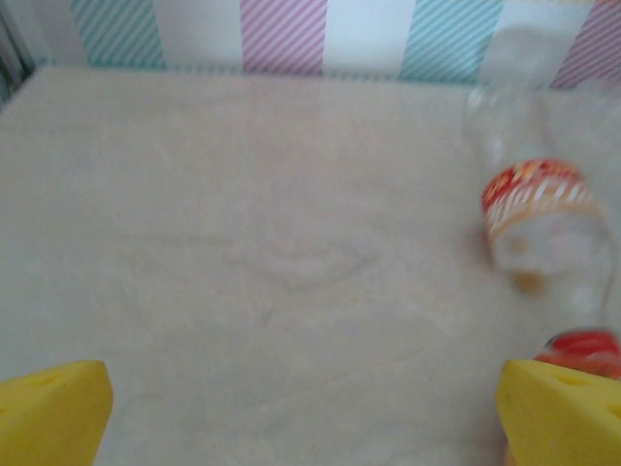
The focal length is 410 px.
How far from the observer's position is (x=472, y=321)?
0.245 metres

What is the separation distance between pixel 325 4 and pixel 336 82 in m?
0.076

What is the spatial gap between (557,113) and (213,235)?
364 mm

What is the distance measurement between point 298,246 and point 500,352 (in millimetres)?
137

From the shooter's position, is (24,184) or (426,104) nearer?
(24,184)

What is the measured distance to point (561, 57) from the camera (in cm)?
44.0

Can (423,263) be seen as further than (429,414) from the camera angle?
Yes

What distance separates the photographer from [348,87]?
0.417 metres

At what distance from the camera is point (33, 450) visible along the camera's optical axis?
0.067 meters

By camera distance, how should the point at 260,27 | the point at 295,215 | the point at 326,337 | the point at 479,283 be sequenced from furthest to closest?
the point at 260,27 > the point at 295,215 > the point at 479,283 > the point at 326,337

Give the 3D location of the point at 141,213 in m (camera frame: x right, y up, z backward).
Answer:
(-0.120, 0.014, -0.284)

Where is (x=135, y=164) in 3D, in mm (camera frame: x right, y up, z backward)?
(-140, 55, -318)

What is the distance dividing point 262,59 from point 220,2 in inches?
2.74

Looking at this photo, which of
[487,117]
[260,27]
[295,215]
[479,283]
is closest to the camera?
[479,283]

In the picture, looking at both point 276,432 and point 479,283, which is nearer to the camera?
point 276,432

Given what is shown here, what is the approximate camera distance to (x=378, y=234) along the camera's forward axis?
0.286m

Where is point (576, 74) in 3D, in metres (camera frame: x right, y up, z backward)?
(0.298, 0.178, -0.455)

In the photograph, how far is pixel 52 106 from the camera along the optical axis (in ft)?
1.192

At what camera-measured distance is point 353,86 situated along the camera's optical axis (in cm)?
41.9

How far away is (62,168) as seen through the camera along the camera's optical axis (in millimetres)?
310

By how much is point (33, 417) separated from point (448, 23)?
0.465m

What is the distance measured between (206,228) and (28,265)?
0.371ft

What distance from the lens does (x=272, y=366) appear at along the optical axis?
0.219 meters
